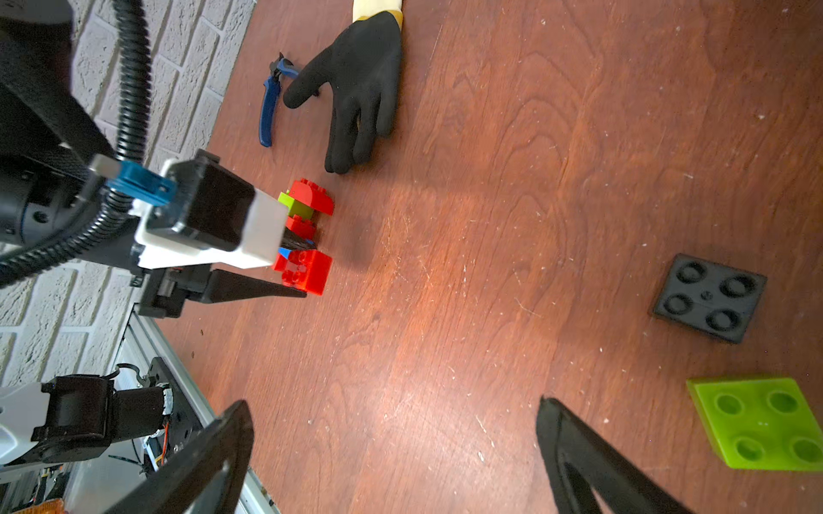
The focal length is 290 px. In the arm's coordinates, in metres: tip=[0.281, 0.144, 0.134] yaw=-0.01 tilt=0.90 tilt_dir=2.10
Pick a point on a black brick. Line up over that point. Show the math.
Black brick: at (707, 298)
Spot straight below the gripper: (498, 377)
Gap right in the picture ≈ 0.107 m
Gap up in the picture ≈ 0.042 m
Picture right, in the arm's axes = (cos(yaw), sin(yaw)) = (cos(-0.01), sin(-0.01)) = (1.000, -0.010)
Picture up, in the arm's axes = (-sin(yaw), cos(yaw)) = (0.010, 1.000)
Move = gap right × picture right + gap up × picture up = 0.107 × (1.000, -0.010) + 0.042 × (0.010, 1.000) = (0.107, 0.041) m
Goal = tip + move = (0.281, 0.144) + (0.107, 0.041) = (0.388, 0.185) m
Length of the move = √(0.107² + 0.041²) = 0.115 m
Lined up already (within 0.02 m)? 0.115 ≥ 0.02, so no
